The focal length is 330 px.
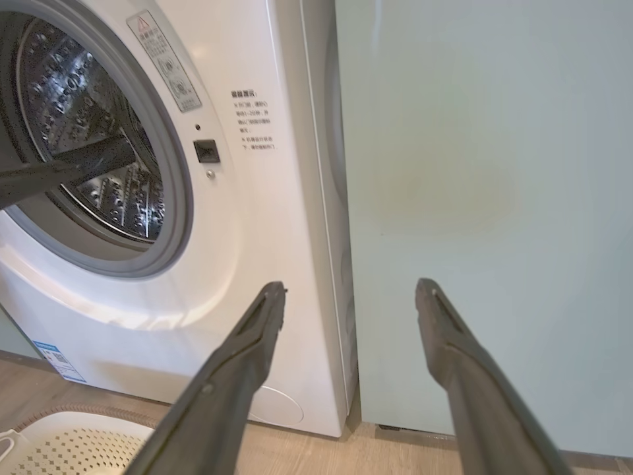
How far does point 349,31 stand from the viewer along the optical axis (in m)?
0.23

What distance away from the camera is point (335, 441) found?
542 mm

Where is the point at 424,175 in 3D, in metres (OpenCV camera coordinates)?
(0.091, -0.052, 0.264)

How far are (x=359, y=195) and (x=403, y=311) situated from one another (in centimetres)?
14.3

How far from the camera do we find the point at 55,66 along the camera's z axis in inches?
21.41

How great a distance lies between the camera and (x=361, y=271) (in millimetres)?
333

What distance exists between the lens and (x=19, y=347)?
69.2 centimetres

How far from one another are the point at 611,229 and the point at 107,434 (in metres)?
0.69

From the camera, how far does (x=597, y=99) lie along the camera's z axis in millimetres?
202

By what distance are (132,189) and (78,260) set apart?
25.8cm

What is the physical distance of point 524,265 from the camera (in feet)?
0.92

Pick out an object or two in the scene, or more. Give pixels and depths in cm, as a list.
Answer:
- washer [236, 250]: 36.7 cm

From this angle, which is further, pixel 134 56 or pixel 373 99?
pixel 134 56

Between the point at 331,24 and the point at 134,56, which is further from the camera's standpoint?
the point at 134,56

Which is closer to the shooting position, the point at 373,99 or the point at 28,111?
the point at 373,99

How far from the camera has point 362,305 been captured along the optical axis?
1.171 ft

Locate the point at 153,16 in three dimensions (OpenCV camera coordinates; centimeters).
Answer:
(-13.5, -18.3, 27.0)

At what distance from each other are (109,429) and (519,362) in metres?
0.58
